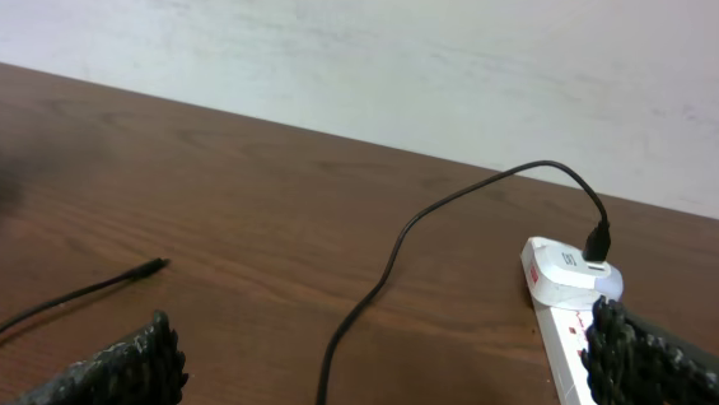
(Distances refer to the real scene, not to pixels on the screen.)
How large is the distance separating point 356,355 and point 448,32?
421mm

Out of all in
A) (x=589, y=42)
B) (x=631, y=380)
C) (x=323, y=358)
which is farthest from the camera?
(x=589, y=42)

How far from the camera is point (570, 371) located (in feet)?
0.92

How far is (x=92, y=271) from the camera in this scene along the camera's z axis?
0.33 metres

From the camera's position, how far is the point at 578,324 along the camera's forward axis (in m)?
0.31

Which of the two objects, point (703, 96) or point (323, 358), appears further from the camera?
point (703, 96)

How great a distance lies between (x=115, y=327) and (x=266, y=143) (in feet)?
1.09

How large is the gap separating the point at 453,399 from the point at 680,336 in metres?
0.24

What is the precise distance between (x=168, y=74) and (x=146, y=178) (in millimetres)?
249

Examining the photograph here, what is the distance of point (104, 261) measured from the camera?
0.34 meters

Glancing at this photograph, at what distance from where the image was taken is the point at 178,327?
0.29 metres

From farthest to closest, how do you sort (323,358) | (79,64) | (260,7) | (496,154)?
(79,64) > (496,154) > (260,7) > (323,358)

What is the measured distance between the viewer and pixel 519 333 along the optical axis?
33.1 centimetres

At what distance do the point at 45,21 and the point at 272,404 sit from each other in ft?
2.24

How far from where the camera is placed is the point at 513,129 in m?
0.57

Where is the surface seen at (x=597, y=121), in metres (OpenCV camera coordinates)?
(0.325, -0.110, 0.548)

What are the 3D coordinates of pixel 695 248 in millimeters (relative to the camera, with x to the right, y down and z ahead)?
(416, 58, 491)

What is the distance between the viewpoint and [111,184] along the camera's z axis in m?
0.44

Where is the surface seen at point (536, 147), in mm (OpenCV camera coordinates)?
(253, -79, 579)

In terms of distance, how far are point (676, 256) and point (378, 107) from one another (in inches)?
16.49

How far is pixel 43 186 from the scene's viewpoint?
41.8 centimetres

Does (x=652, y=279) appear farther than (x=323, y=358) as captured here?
Yes

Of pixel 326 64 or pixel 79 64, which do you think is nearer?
pixel 326 64
